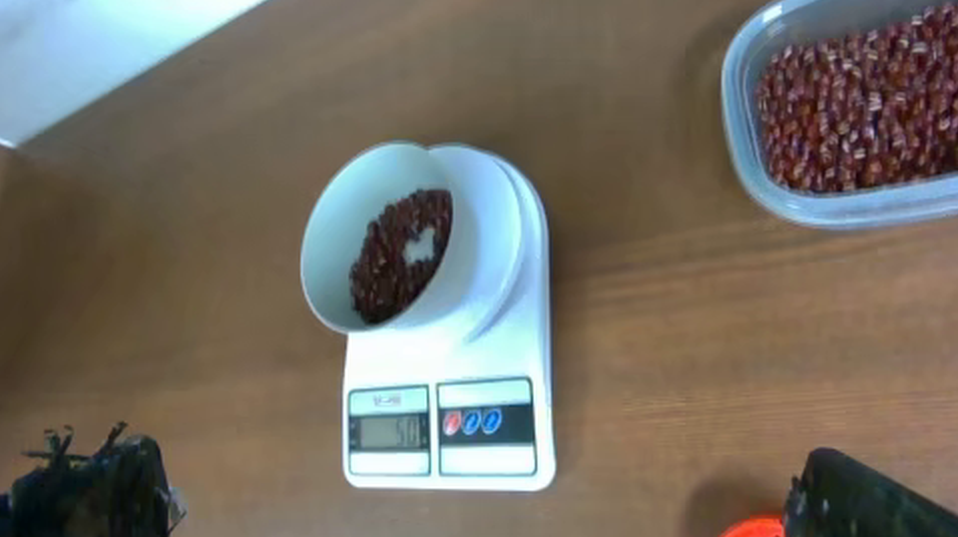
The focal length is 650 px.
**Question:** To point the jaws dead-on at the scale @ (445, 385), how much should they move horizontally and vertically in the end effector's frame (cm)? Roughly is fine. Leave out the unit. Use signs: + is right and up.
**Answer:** -3, -18

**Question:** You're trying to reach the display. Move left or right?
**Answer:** left

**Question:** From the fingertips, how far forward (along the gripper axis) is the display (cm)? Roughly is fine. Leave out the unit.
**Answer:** 26

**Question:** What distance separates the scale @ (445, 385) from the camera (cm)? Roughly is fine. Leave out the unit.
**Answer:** 40

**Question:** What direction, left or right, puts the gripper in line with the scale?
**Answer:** left

